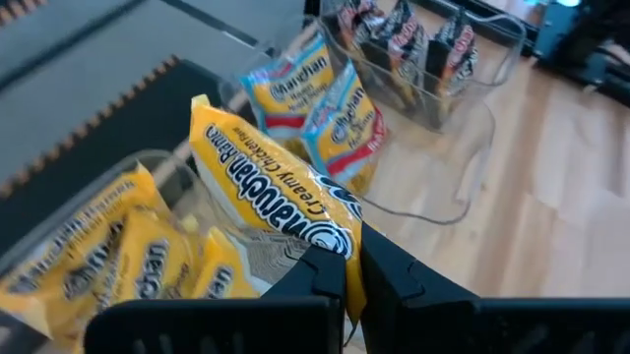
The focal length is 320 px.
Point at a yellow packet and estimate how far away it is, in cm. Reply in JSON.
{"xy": [277, 197], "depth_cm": 9.8}
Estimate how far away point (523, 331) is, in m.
0.036
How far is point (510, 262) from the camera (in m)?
0.377
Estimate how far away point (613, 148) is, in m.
0.502
